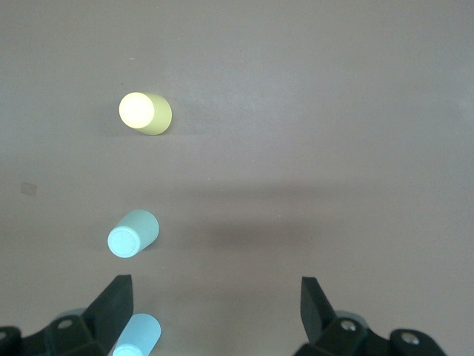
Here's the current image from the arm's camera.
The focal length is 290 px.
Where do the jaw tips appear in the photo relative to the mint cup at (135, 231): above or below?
below
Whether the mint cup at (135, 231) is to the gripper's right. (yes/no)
no
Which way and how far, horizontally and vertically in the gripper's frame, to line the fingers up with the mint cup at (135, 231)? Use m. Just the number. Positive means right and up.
(-0.161, -0.066)
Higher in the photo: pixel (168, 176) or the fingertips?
pixel (168, 176)
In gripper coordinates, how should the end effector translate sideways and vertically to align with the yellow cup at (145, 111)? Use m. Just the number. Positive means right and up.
(-0.134, 0.132)
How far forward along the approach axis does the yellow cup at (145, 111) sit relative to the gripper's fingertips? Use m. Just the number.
0.307
